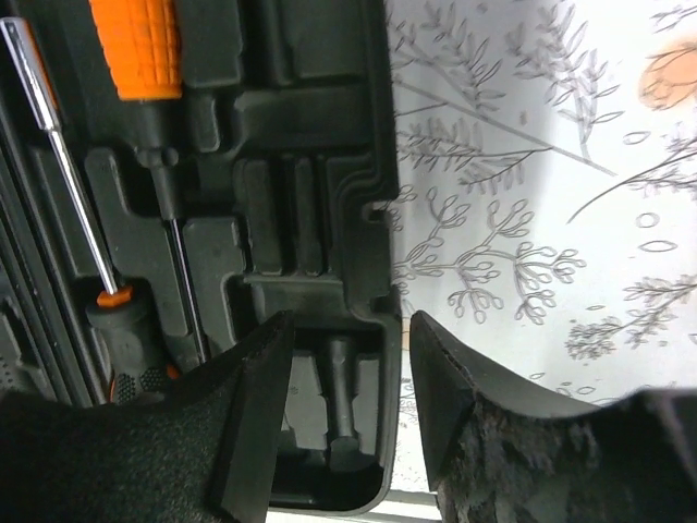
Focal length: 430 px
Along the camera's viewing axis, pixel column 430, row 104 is 15.1 cm out.
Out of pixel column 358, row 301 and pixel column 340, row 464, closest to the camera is pixel column 358, row 301.
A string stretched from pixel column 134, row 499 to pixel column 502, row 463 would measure 4.6 cm.
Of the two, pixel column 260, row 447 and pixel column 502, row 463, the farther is pixel column 260, row 447.
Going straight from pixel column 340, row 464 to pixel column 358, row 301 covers 9.3 cm.
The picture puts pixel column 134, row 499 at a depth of 4.9 cm.
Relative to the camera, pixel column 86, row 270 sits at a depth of 17.7 cm.
